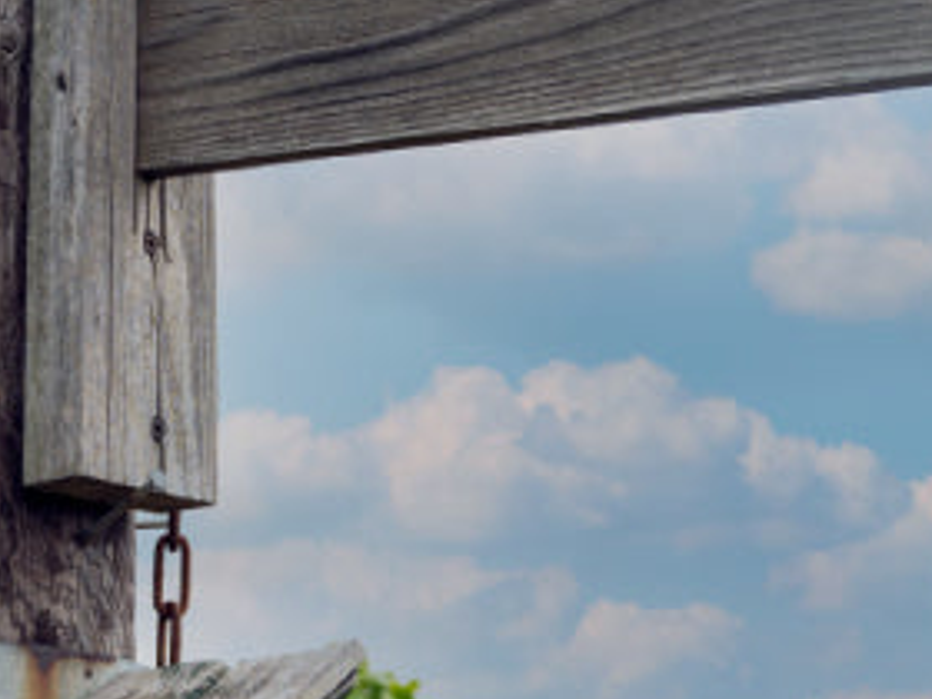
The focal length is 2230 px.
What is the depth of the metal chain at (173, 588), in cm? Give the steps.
Opposite edges: (173, 509), (172, 667)
Physical size ≈ 15.4 cm
Size in pixels = √((173 − 172)² + (667 − 509)²) = 158 px
Distance = focal length × physical size ÷ size in pixels = 2230 × 15.4 ÷ 158 = 217.4 cm
